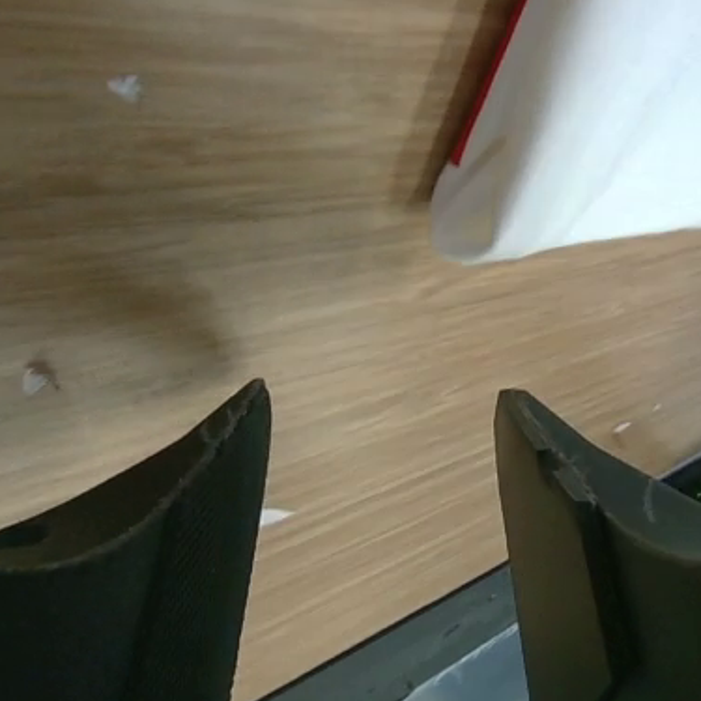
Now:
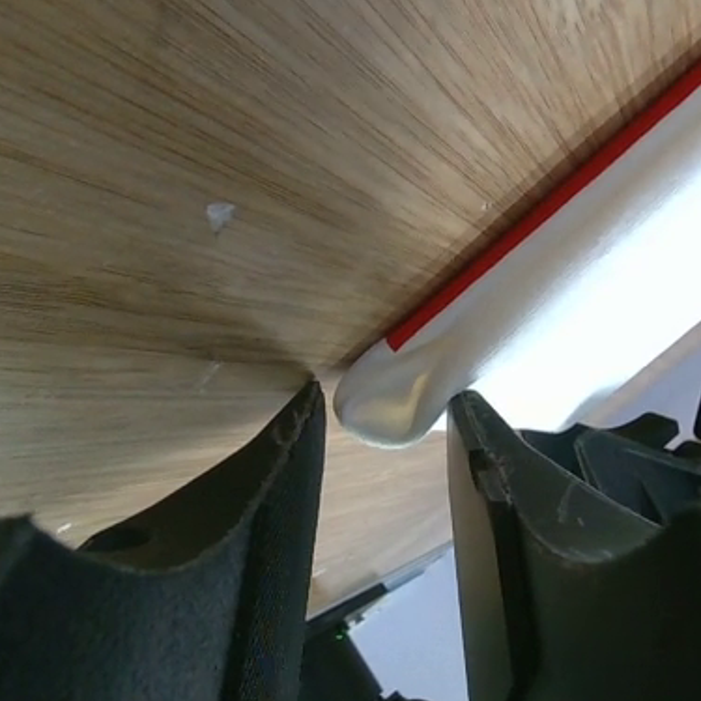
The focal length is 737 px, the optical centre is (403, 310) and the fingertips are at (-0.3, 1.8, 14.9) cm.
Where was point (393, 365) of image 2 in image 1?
[465, 182]
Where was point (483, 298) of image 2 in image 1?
[512, 79]
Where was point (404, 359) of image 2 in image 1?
[472, 172]
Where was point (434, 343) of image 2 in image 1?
[495, 146]
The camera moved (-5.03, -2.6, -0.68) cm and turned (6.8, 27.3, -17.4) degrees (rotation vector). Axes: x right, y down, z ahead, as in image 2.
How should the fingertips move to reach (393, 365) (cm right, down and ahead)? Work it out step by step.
Match in image 1: (465, 182)
Lens distortion: small
Corrected for the turn = (465, 182) rotated by (-6.8, -27.3, 17.4) degrees = (130, 235)
Parallax in x = 130 - 393 = -263 px
Pixels from centre = 130 - 403 = -273 px
Depth = (focal length × move right - pixels from centre × move ahead) / parallax = (737 × (-5.03) - (-273) × (-0.68)) / (-263) = (-3707.11 - 185.64) / (-263) = -3892.75 / (-263) = 14.8 cm
Right of the camera = (x - centre x) × depth / focal length = (393 - 403) × 14.8 / 737 = -0.2 cm
Down from the camera = (y - centre y) × depth / focal length = (365 - 310) × 14.8 / 737 = 1.1 cm
From the fingertips = (right, down, depth) - fingertips = (-0.2, 1.1, 14.8) - (-0.3, 1.8, 14.9) = (0.1, -0.7, -0.1) cm
Would closing now pinch that exact spot? yes
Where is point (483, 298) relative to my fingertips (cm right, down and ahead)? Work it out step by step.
Match in image 1: (512, 79)
Lens distortion: small
Corrected for the turn = (512, 79) rotated by (-6.8, -27.3, 17.4) degrees = (211, 157)
Parallax in x = 211 - 483 = -272 px
Pixels from centre = 211 - 403 = -192 px
Depth = (focal length × move right - pixels from centre × move ahead) / parallax = (737 × (-5.03) - (-192) × (-0.68)) / (-272) = (-3707.11 - 130.56) / (-272) = -3837.67 / (-272) = 14.1 cm
Right of the camera = (x - centre x) × depth / focal length = (483 - 403) × 14.1 / 737 = 1.5 cm
Down from the camera = (y - centre y) × depth / focal length = (298 - 310) × 14.1 / 737 = -0.2 cm
From the fingertips = (right, down, depth) - fingertips = (1.5, -0.2, 14.1) - (-0.3, 1.8, 14.9) = (1.8, -2.0, -0.8) cm
Would closing now pinch that exact spot? no
